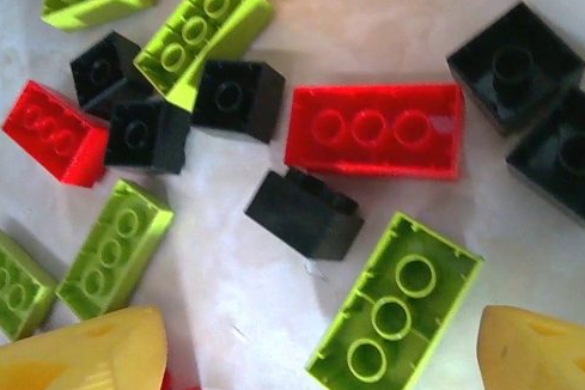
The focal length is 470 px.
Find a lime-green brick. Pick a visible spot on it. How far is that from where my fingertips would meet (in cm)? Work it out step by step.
Where the fingertips would meet: at (322, 330), depth ~ 9.3 cm
Lime-green brick: at (376, 347), depth ~ 15.3 cm
Forward = object depth - fingertip depth = 15.3 - 9.3 = 6.0 cm
Right of the fingertips ~ 1.8 cm
Down from the fingertips ~ 2.8 cm
Total distance = sqrt(forward**2 + right**2 + down**2) = sqrt(6.0**2 + 1.8**2 + 2.8**2) = 6.9 cm
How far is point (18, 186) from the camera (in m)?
0.272
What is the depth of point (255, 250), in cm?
20.2
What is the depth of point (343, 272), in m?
0.185
